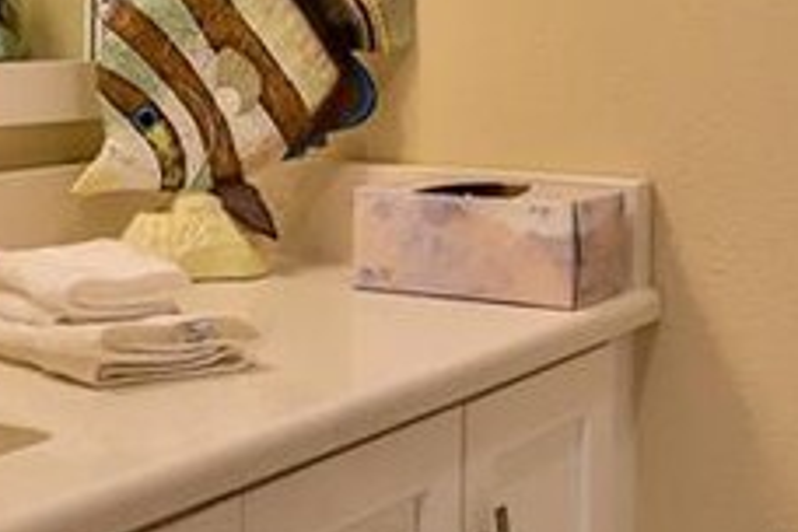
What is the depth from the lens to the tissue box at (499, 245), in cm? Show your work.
Edges: (351, 232), (647, 250)
True size across the view ~ 28.1 cm
Size in pixels = sqrt((647 - 351)**2 + (250 - 232)**2) = 297 px
Focal length ~ 1810 px
Depth = focal length * true size / size in pixels = 1810 * 28.1 / 297 = 171.2 cm
